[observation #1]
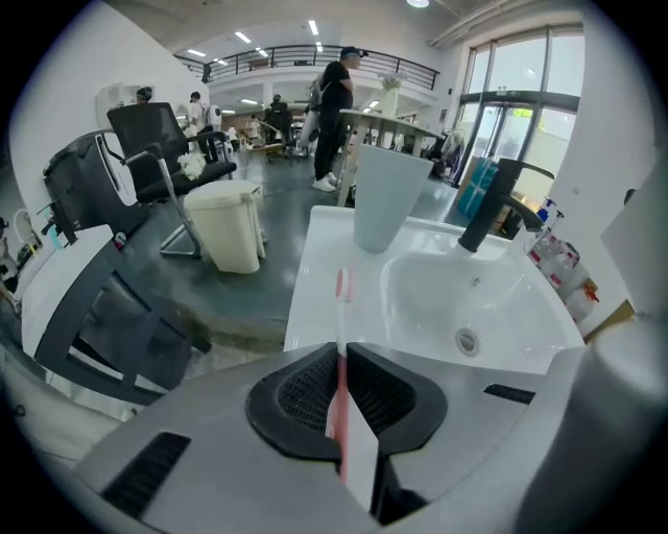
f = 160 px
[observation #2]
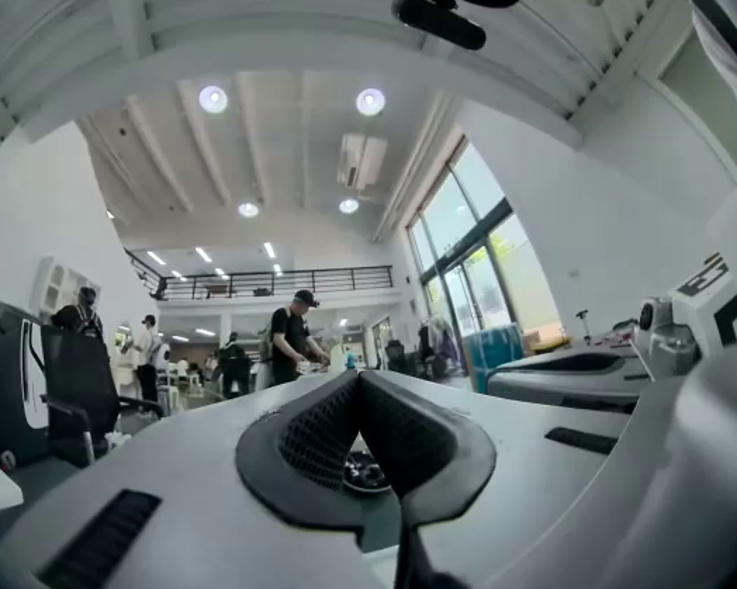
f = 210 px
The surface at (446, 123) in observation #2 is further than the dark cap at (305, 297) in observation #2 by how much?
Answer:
around 1229 mm
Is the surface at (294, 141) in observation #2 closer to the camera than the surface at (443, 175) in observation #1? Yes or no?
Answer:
no
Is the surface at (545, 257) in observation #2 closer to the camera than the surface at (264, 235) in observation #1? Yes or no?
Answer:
no
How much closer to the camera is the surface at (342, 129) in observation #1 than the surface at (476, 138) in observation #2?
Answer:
1424 mm
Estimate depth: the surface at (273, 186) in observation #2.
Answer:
around 5249 mm
